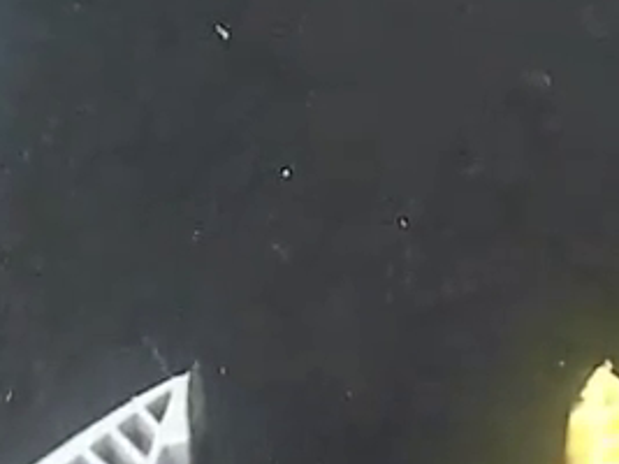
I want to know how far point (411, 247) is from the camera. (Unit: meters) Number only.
0.235

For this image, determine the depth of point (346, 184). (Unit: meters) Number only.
0.240

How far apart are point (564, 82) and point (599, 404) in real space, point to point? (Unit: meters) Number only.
0.164

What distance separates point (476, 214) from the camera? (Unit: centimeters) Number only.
24.3

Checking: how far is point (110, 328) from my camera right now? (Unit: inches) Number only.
8.4

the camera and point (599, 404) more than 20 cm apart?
no

